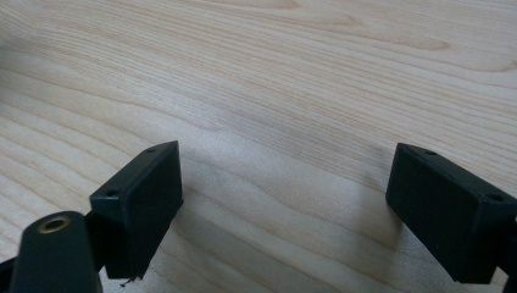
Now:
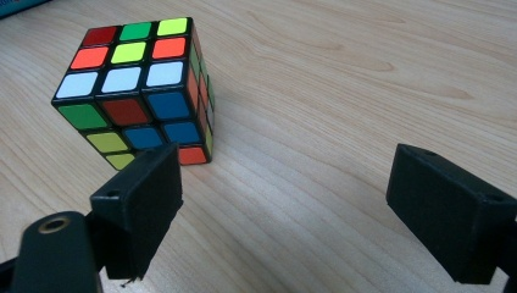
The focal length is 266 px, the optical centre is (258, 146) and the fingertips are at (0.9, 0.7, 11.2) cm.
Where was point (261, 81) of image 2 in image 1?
[59, 20]
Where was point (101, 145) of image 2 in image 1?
out of view
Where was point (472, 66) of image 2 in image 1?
out of view
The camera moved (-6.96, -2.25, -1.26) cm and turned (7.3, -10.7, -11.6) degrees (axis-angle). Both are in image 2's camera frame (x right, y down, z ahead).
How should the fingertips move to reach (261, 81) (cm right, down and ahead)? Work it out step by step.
Same point in image 1: (59, 20)
Lens distortion: small
With the camera's turn undone = (59, 20) rotated by (-7.3, 10.7, 11.6) degrees = (156, 42)
Parallax in x = 156 - 261 = -105 px
Pixels from centre = 156 - 258 = -102 px
Depth = (focal length * move right - pixels from centre * move ahead) / parallax = (266 * (-6.96) - (-102) * (-1.26)) / (-105) = (-1851.36 - 128.52) / (-105) = -1979.88 / (-105) = 18.9 cm
Right of the camera = (x - centre x) * depth / focal length = (261 - 258) * 18.9 / 266 = 0.2 cm
Down from the camera = (y - centre y) * depth / focal length = (81 - 146) * 18.9 / 266 = -4.6 cm
From the fingertips = (right, down, depth) - fingertips = (0.2, -4.6, 18.9) - (0.9, 0.7, 11.2) = (-0.7, -5.3, 7.7) cm
Between the fingers? no
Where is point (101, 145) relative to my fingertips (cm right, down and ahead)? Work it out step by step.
Same point in image 1: out of view, so can't triangulate
Depth by eye ~ 12.8 cm
Right of the camera = (x - centre x) * depth / focal length = (101 - 258) * 12.8 / 266 = -7.6 cm
Down from the camera = (y - centre y) * depth / focal length = (145 - 146) * 12.8 / 266 = 0.0 cm
From the fingertips = (right, down, depth) - fingertips = (-7.6, 0.0, 12.8) - (0.9, 0.7, 11.2) = (-8.5, -0.7, 1.6) cm
Between the fingers? no
